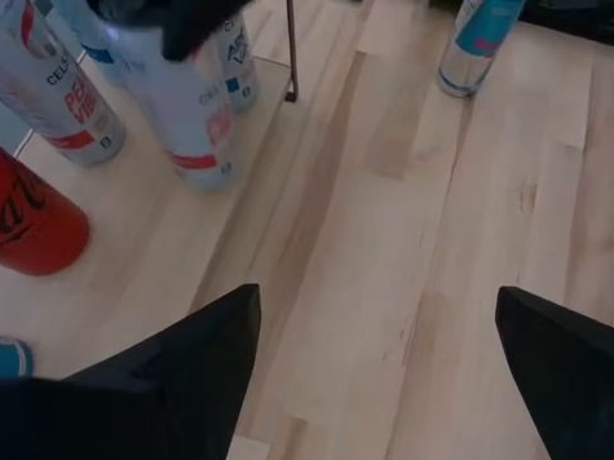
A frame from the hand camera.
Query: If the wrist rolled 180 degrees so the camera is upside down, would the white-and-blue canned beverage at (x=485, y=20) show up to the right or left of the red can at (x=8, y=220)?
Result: left
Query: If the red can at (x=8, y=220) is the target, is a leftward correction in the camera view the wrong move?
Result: no
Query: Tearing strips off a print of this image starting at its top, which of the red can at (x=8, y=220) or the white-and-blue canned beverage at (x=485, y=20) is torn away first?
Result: the white-and-blue canned beverage
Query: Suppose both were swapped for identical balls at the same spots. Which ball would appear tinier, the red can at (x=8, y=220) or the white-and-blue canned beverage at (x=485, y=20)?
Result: the white-and-blue canned beverage
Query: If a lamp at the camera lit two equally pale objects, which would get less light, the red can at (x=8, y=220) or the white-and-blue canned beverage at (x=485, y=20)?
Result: the white-and-blue canned beverage
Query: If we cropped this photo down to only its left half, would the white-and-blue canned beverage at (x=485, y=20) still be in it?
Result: no
